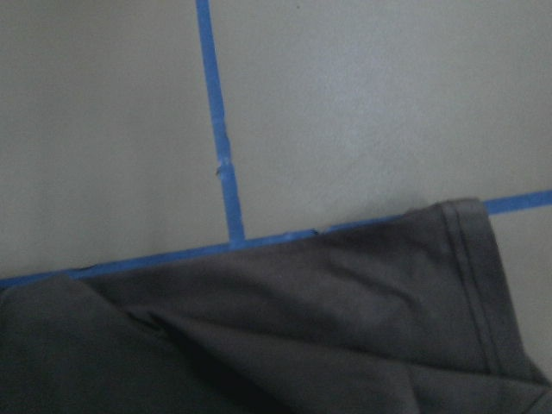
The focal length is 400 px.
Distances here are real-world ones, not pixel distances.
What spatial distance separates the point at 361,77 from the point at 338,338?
181mm

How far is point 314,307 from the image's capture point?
230 mm

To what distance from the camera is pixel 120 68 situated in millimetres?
297

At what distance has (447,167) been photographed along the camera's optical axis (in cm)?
25.9

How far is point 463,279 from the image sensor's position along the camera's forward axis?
9.04 inches

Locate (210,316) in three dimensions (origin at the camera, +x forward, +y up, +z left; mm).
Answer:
(230, -64, 39)

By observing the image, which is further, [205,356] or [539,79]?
[539,79]

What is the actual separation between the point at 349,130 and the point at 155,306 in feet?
0.551

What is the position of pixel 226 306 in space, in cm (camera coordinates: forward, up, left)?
(23.2, -5.9, 3.0)

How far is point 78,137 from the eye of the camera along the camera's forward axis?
0.277 meters

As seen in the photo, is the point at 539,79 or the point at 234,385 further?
the point at 539,79

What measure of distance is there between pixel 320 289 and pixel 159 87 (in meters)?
0.184

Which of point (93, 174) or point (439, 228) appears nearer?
point (439, 228)

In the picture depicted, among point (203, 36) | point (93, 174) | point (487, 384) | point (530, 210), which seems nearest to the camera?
point (487, 384)

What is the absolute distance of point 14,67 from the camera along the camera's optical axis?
0.302m

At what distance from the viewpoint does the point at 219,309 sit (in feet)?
0.760

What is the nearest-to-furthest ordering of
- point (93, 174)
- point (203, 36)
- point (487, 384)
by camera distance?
point (487, 384) → point (93, 174) → point (203, 36)

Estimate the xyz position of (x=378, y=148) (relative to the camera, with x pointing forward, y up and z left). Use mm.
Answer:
(266, 38, -67)

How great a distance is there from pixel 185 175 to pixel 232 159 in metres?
0.033

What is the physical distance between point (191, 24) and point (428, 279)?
9.94 inches

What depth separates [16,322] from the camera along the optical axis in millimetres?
230

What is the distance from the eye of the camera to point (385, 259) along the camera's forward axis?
23.8 cm

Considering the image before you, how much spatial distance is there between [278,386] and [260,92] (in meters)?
0.193
